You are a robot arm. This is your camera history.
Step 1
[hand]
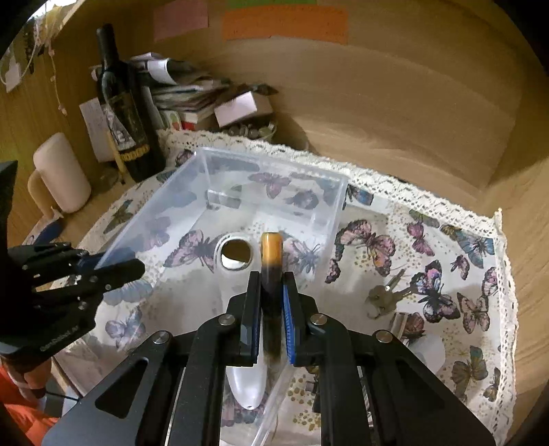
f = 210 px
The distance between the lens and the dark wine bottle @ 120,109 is 216 mm.
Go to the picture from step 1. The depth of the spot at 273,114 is 339 mm.
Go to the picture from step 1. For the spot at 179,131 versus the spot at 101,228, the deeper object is the spot at 179,131.
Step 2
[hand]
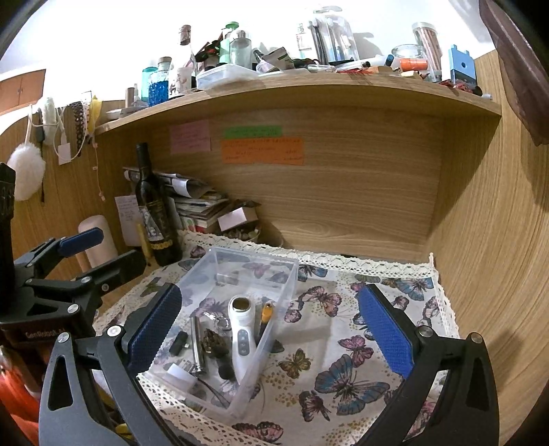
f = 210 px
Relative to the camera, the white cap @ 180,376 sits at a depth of 204 mm.
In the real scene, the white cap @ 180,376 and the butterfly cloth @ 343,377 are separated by 211 mm, point to point.
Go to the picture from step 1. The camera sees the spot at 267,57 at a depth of 264 mm.
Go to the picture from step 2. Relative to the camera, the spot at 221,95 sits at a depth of 233 mm.
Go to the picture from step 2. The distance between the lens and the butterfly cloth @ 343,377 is 212 mm.
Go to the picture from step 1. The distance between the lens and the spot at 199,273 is 203 mm.
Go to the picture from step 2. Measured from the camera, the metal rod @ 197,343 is 257 mm away.
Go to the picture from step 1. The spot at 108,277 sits 118 mm from the camera.
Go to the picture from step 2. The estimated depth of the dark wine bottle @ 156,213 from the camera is 415 mm.
